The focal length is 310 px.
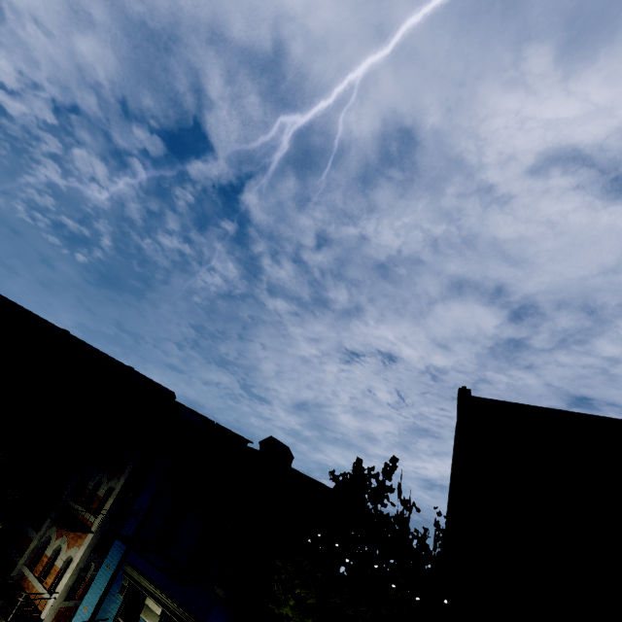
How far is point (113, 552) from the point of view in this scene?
11023 mm

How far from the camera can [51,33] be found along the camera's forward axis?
255 ft

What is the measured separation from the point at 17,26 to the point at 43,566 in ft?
377

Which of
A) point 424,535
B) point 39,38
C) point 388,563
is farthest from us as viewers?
point 39,38

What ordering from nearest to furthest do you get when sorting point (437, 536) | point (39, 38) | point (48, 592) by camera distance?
point (437, 536), point (48, 592), point (39, 38)

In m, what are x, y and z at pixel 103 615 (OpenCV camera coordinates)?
(-6.74, 9.90, 10.11)

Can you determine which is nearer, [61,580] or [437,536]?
[437,536]

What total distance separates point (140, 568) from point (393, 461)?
1086 centimetres

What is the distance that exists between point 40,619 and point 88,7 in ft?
393

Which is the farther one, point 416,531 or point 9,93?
point 9,93

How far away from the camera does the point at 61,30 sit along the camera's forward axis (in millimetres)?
78312

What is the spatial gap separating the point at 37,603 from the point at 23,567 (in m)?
1.93

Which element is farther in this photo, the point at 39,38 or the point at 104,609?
the point at 39,38

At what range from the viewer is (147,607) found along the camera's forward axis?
9.64 m

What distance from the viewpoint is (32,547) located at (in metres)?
12.9

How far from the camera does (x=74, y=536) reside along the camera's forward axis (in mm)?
12562

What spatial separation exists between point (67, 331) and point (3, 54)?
10243 cm

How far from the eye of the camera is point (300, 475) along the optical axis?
1200 cm

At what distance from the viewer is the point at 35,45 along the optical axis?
7706cm

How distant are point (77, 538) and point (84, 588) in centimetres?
175

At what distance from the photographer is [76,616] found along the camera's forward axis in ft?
33.5

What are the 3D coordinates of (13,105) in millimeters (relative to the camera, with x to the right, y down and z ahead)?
(-76505, -52792, 79875)

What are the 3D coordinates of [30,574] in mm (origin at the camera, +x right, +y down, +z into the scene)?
(-11037, 10387, 12242)
